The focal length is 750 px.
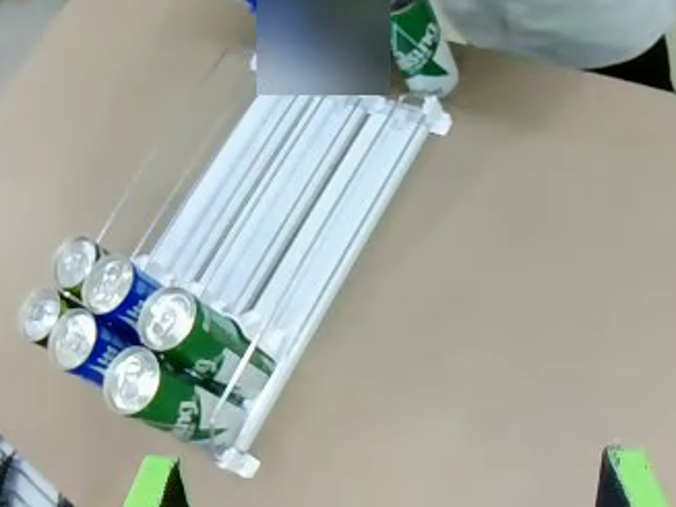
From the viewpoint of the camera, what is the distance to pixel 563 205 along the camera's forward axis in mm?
622

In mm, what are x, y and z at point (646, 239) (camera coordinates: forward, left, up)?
(580, -251, 11)

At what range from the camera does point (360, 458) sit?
59.8cm

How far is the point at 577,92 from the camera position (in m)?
0.663

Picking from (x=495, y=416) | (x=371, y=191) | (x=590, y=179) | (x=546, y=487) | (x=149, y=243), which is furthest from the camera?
(x=149, y=243)

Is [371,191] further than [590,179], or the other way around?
[371,191]

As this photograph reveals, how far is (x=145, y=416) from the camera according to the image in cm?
54.4

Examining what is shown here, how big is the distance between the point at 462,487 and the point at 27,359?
508mm

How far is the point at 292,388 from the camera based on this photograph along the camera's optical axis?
650 mm

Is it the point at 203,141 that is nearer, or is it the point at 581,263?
the point at 581,263

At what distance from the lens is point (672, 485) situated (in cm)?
49.2

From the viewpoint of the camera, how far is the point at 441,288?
0.635 m

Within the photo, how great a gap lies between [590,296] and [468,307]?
0.333 ft

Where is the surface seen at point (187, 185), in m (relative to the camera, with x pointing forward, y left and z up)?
(0.803, 0.164, 0.073)

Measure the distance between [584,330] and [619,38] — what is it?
1.460 ft

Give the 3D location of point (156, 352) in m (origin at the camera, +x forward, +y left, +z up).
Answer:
(0.556, 0.138, -0.075)

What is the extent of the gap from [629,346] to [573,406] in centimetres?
6.4

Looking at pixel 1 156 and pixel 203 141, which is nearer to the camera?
pixel 203 141

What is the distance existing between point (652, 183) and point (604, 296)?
0.363 feet

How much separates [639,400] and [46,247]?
2.209 feet

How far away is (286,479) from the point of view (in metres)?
0.615

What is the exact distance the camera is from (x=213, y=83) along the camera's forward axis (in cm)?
86.0

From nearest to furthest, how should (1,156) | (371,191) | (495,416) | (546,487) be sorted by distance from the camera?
(546,487), (495,416), (371,191), (1,156)
